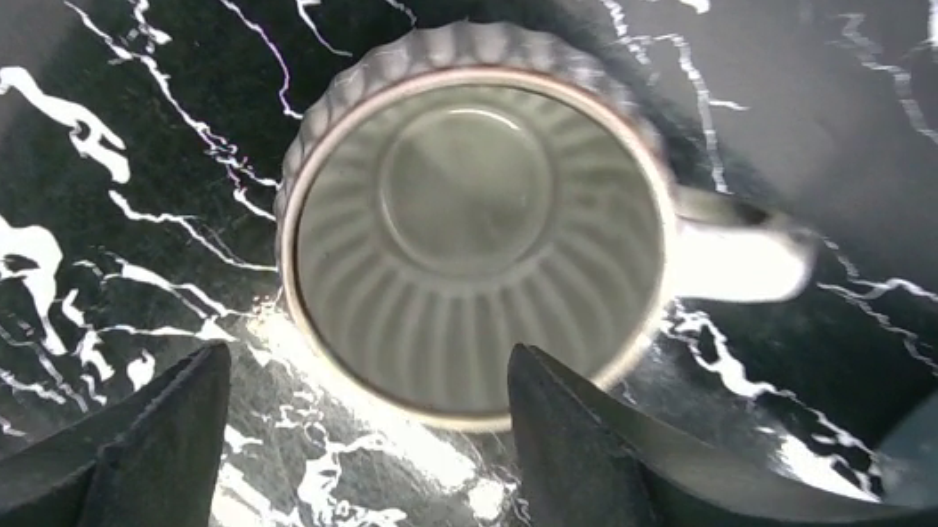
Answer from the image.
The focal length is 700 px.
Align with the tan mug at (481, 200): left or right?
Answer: Right
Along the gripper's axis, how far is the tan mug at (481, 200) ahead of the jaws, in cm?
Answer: 8.2cm
